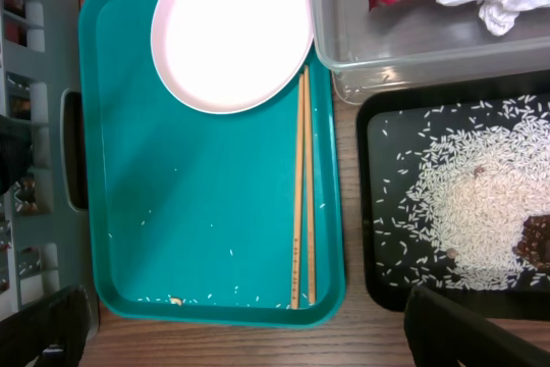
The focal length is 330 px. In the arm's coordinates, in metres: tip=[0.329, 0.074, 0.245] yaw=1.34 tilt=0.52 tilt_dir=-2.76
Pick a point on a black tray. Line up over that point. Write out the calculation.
Black tray: pixel (526, 302)
Going straight down, the gripper lands at: (323, 215)
Offset right in the picture ≈ 0.167 m
Offset up in the picture ≈ -0.064 m
Picture right, in the arm's axes = (cos(yaw), sin(yaw)) = (cos(1.34), sin(1.34)) = (0.229, 0.973)
Picture up, in the arm's axes = (-sin(yaw), cos(yaw)) = (-0.973, 0.229)
Move = offset right × picture right + offset up × picture up = 0.167 × (0.229, 0.973) + (-0.064) × (-0.973, 0.229) = (0.101, 0.148) m
Target = tip + move = (0.329, 0.074) + (0.101, 0.148) = (0.430, 0.222) m
Length of the move = √(0.101² + 0.148²) = 0.179 m
Already lined up (within 0.02 m)? 0.179 ≥ 0.02, so no
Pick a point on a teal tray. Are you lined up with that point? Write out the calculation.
Teal tray: pixel (190, 168)
Going straight down, the gripper lands at: (323, 215)
Offset right in the picture ≈ -0.149 m
Offset up in the picture ≈ 0.047 m
Picture right, in the arm's axes = (cos(yaw), sin(yaw)) = (cos(1.34), sin(1.34)) = (0.229, 0.973)
Picture up, in the arm's axes = (-sin(yaw), cos(yaw)) = (-0.973, 0.229)
Move = offset right × picture right + offset up × picture up = -0.149 × (0.229, 0.973) + 0.047 × (-0.973, 0.229) = (-0.080, -0.134) m
Target = tip + move = (0.329, 0.074) + (-0.080, -0.134) = (0.249, -0.060) m
Length of the move = √((-0.080)² + (-0.134)²) = 0.156 m
Lined up (within 0.02 m)? 0.156 ≥ 0.02, so no
